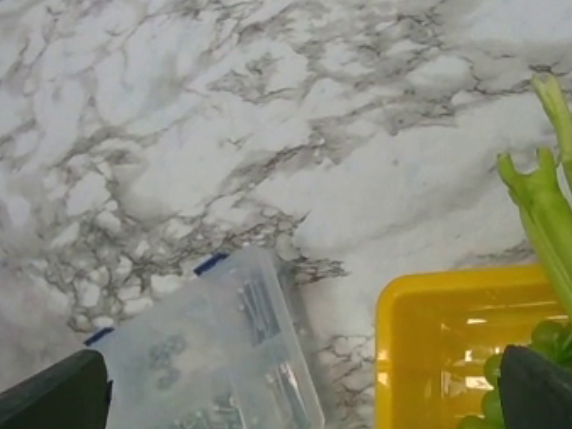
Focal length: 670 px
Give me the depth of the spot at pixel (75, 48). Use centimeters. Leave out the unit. 70.2
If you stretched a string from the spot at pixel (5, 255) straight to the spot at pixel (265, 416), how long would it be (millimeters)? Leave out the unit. 382
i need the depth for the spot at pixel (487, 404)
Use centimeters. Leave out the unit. 33.3
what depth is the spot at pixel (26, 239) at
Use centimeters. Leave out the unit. 66.6
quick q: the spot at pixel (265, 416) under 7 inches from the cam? No.
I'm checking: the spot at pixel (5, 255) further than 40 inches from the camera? No.
